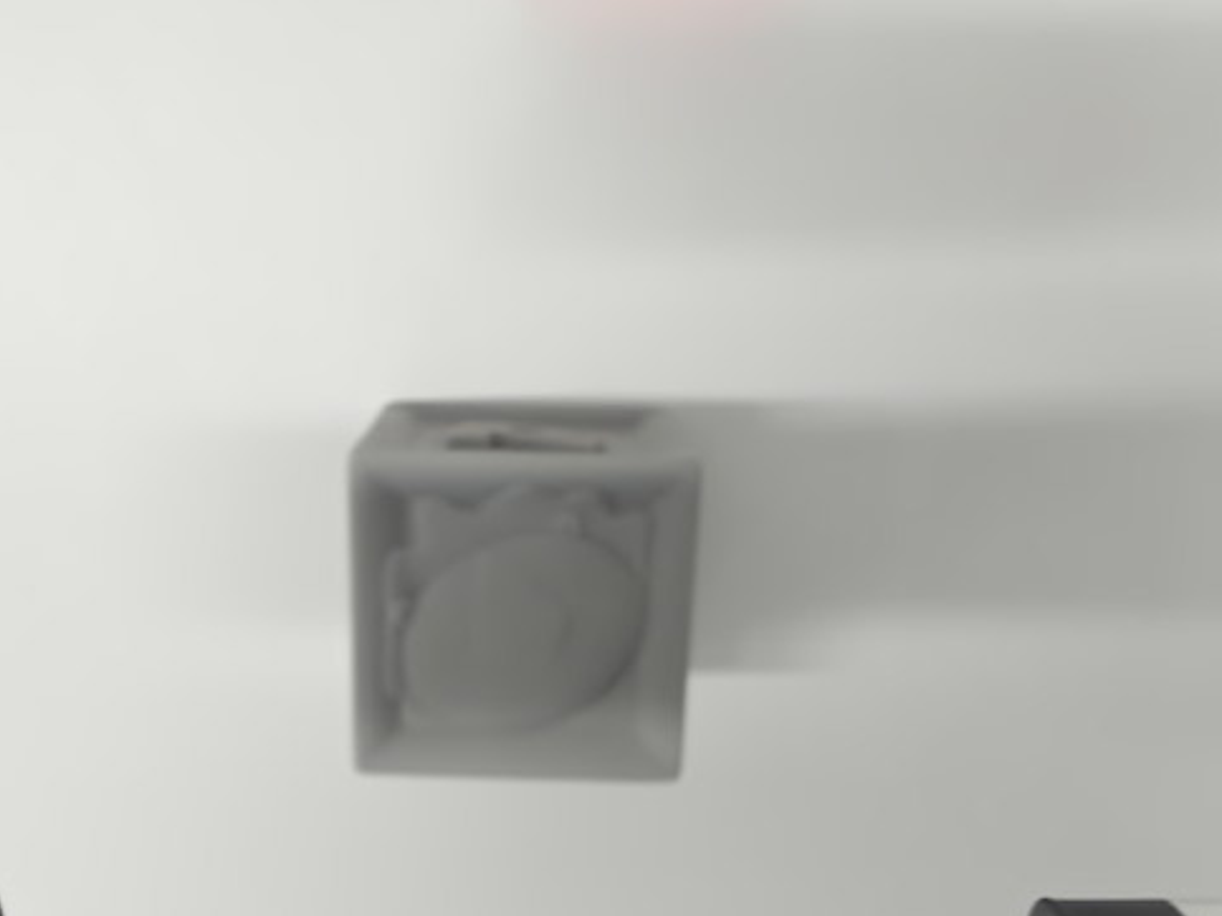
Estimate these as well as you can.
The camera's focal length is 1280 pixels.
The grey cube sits 19.6 cm from the camera.
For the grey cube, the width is 5.2 cm.
